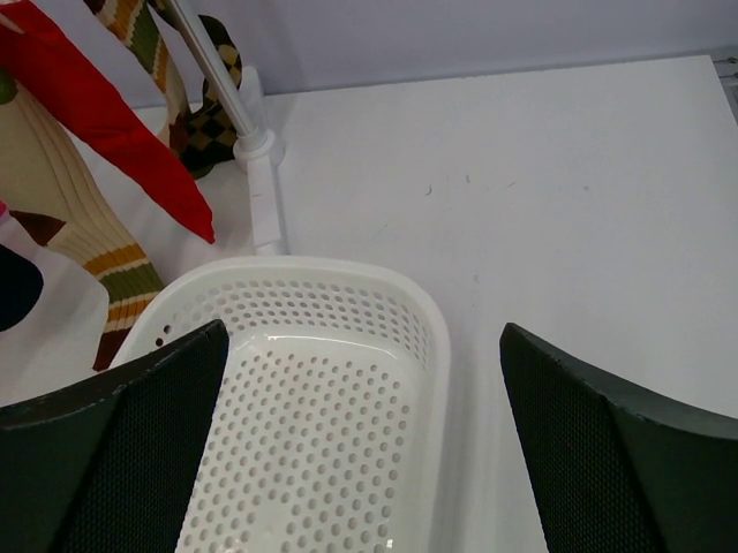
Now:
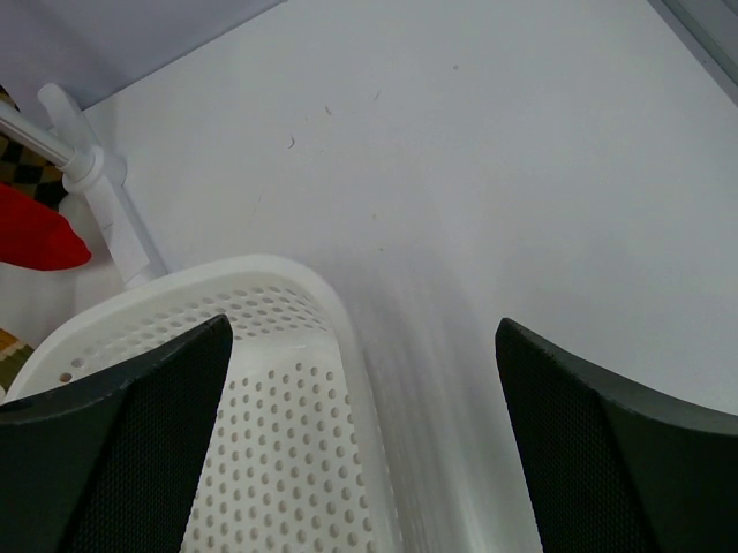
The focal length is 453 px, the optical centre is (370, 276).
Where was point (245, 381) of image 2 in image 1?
[324, 361]
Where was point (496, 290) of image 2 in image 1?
hidden
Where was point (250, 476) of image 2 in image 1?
[303, 435]
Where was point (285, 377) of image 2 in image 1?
[359, 371]
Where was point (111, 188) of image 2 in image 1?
[270, 167]
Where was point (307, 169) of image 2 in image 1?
[433, 218]
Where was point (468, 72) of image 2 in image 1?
[595, 195]
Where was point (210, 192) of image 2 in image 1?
[347, 203]
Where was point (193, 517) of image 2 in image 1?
[244, 448]
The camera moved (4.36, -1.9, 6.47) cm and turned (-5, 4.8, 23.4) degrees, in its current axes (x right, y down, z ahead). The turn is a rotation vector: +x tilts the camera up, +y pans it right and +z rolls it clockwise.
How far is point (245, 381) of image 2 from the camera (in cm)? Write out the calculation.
In image 1: (324, 361)
Lens distortion: small
Without the rotation = (324, 361) rotated by (5, -4.8, -23.4) degrees = (317, 341)
Shift in x = 317 - 245 = 72 px
Pixels from centre = 317 - 370 = -53 px
Depth = (focal length * move right - pixels from centre * move ahead) / shift = (453 * 4.36 - (-53) * 6.47) / 72 = (1975.08 - (-342.91)) / 72 = 2317.99 / 72 = 32.2 cm
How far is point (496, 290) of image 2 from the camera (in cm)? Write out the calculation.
In image 1: hidden, so can't triangulate
Depth by eye ~ 28.2 cm
